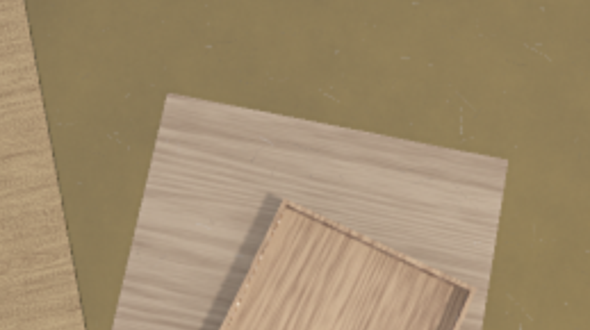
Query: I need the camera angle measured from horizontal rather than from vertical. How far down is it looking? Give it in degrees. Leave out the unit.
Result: 74
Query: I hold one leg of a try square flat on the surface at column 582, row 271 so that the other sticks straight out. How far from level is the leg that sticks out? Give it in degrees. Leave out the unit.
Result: 90
